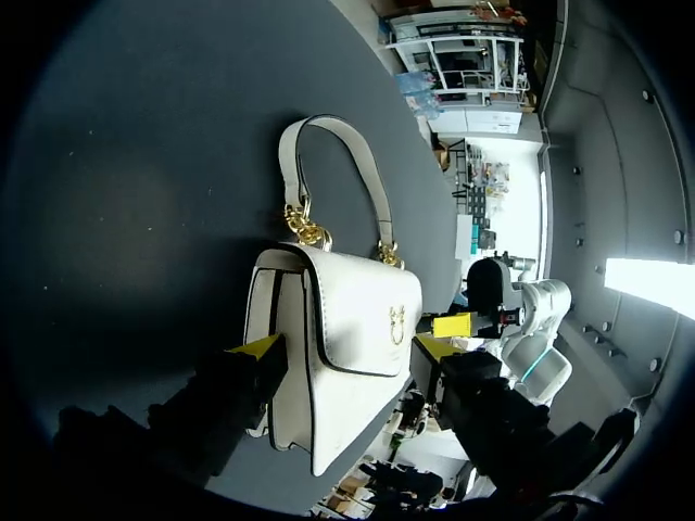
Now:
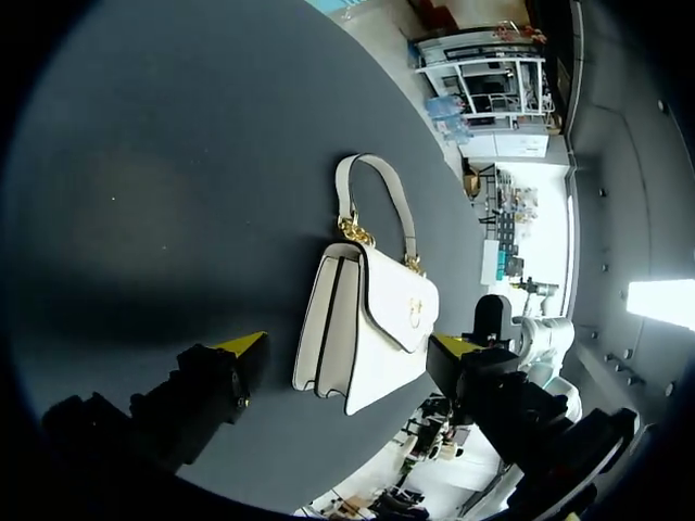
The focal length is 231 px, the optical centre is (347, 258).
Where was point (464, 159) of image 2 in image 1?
[433, 133]
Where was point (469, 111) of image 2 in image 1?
[440, 86]
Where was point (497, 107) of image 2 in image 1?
[470, 84]
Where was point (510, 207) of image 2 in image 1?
[481, 182]
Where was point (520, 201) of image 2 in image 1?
[491, 175]
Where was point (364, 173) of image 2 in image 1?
[318, 140]
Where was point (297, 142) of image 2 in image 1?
[219, 103]
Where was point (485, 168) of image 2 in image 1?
[455, 143]
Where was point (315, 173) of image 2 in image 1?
[247, 143]
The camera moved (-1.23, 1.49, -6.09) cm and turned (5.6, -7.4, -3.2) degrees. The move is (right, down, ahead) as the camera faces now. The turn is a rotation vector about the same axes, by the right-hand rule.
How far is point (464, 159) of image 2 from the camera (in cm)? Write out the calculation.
In image 1: (433, 133)
Lens distortion: too large to triangulate
Depth by eye: about 436.1 cm
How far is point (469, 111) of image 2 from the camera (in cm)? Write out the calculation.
In image 1: (440, 86)
Lens distortion: too large to triangulate
Depth by eye: about 295.0 cm
